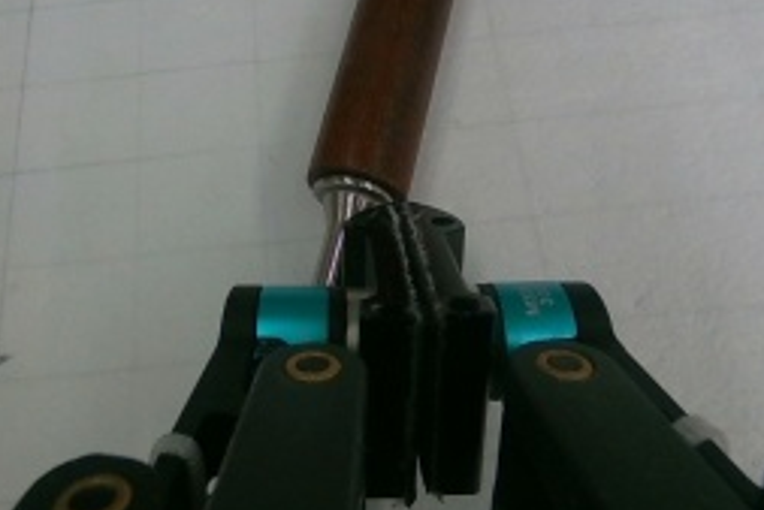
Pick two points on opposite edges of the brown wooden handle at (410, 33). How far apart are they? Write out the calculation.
True size ≈ 1.6 cm
Edges: (356, 19), (440, 42)
Apparent size = √((440 - 356)² + (42 - 19)²) = 87 px
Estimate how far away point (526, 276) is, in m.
0.113
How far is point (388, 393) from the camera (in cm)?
7.4
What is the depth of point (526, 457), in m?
0.065
